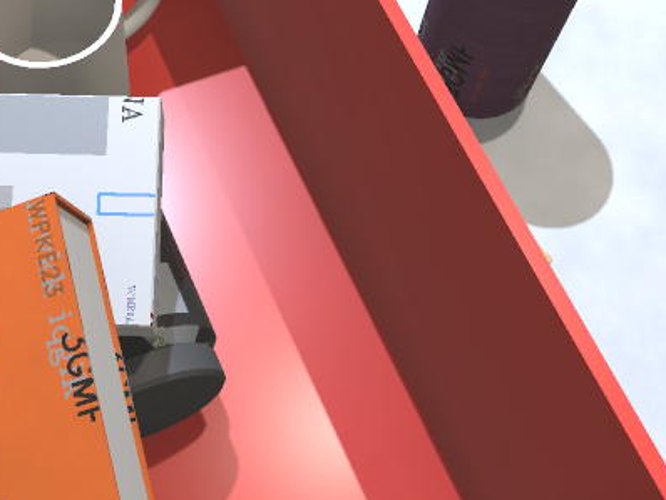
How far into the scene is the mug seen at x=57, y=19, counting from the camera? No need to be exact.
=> approximately 53 cm
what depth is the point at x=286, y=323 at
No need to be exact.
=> approximately 50 cm
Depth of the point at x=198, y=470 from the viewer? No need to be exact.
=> approximately 46 cm
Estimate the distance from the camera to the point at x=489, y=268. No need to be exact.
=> approximately 37 cm
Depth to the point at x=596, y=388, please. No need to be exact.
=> approximately 33 cm
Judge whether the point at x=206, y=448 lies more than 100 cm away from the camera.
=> no
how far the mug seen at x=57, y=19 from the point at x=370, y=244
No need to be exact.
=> approximately 20 cm
